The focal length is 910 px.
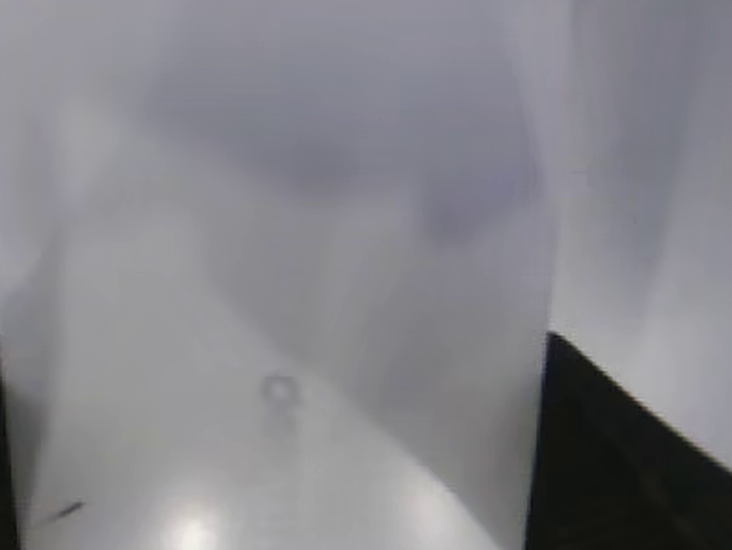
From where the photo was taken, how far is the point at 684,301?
0.181 metres

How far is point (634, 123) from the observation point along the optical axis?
0.160 m

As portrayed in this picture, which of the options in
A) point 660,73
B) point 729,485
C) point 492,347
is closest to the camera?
point 729,485

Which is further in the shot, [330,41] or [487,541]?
[487,541]

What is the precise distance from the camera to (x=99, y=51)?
9.0cm

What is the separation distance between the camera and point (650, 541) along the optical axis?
0.085 meters

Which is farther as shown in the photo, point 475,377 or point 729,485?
point 475,377

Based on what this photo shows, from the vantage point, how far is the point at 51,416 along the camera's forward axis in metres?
0.102

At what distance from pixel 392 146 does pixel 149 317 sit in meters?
0.032

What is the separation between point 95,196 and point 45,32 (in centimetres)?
1.8

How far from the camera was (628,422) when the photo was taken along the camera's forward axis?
95mm

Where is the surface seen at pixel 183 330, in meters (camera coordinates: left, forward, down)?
(0.020, 0.100, 0.006)

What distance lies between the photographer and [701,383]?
0.629 ft

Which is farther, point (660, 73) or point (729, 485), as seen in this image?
point (660, 73)

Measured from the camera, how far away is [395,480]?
0.359 feet

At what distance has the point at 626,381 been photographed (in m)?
0.189

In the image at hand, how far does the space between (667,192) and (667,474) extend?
0.092m

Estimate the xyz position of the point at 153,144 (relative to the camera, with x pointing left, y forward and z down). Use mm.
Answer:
(22, 93, -14)

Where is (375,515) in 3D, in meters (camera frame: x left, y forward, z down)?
(-0.001, 0.111, 0.028)

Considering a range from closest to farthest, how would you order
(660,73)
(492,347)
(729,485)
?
(729,485), (492,347), (660,73)

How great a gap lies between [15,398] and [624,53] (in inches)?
4.31

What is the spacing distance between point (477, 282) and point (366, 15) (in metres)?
0.032
